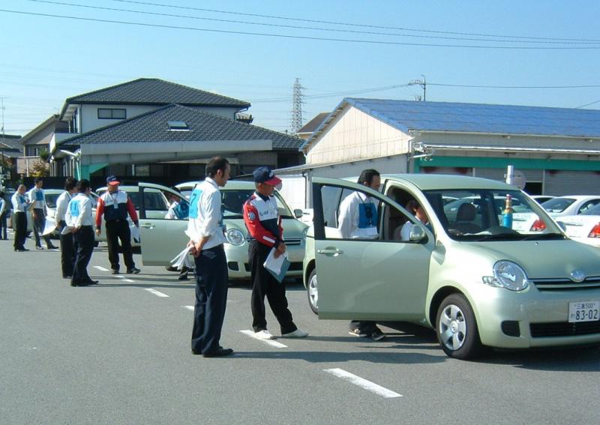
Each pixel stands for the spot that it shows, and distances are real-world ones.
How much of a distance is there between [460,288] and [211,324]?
2390 mm

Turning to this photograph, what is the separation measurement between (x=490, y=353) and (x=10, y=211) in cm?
2549

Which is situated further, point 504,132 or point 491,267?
point 504,132

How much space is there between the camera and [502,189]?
24.9ft

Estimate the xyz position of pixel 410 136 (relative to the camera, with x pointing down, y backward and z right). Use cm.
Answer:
(-285, -2591, 416)

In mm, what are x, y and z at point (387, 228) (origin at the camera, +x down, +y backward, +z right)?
(183, -7660, 971)

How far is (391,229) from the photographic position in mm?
7676

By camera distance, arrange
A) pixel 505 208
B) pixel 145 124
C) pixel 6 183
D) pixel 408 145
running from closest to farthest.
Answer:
pixel 505 208, pixel 408 145, pixel 145 124, pixel 6 183

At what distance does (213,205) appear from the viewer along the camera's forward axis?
6625mm

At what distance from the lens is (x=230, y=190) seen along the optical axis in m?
12.6

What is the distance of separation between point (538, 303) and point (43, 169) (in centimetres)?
5798

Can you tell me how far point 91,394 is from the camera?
5.47m

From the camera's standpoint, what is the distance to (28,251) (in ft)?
61.7

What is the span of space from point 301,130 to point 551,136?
47907 mm

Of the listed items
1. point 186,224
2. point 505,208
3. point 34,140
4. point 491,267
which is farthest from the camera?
point 34,140

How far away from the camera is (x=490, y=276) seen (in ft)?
20.2

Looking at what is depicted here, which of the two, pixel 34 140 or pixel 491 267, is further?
pixel 34 140

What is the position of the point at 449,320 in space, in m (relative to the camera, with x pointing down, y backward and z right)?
(1.03, -6.57, 1.43)

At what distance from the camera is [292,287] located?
11.8m

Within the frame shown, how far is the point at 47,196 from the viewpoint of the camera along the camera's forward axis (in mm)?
22641

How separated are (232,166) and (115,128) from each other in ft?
21.0

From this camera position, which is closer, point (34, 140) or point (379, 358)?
point (379, 358)

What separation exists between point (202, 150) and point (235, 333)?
27551 mm
